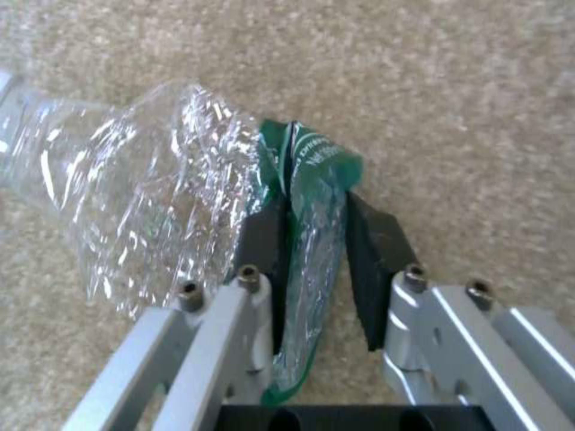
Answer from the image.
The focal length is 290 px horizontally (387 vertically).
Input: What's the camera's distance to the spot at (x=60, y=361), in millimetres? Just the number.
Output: 138
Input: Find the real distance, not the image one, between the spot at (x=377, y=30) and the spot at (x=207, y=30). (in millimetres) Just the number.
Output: 78
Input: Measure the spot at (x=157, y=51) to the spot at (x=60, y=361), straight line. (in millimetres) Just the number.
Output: 122
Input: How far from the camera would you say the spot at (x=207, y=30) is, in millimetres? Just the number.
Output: 134
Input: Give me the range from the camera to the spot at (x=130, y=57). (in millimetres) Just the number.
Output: 141
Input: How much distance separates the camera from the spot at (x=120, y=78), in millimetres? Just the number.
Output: 144
